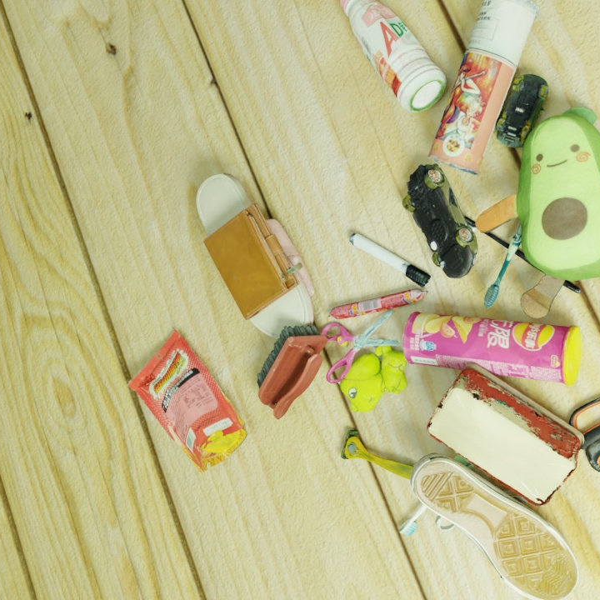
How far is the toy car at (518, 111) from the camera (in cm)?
94.7
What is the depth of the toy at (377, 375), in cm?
103.6
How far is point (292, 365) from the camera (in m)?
1.033
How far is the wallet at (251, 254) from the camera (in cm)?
106.0
